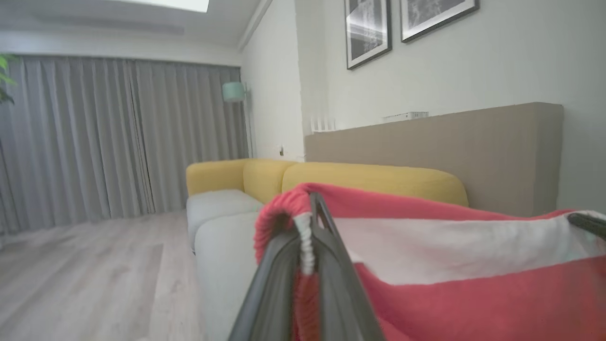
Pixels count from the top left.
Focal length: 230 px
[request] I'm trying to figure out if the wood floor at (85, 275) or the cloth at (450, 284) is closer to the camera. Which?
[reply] cloth
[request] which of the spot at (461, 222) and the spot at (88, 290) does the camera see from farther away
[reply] spot at (88, 290)
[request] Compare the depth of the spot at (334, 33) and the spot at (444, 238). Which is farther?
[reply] spot at (334, 33)
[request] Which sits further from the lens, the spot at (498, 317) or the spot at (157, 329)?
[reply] spot at (157, 329)
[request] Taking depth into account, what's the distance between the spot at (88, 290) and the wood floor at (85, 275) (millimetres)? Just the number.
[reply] 257
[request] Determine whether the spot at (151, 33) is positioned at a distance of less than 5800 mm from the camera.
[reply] Yes
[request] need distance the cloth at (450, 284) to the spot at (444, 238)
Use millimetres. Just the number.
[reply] 24
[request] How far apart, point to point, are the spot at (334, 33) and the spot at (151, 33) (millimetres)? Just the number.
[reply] 2672
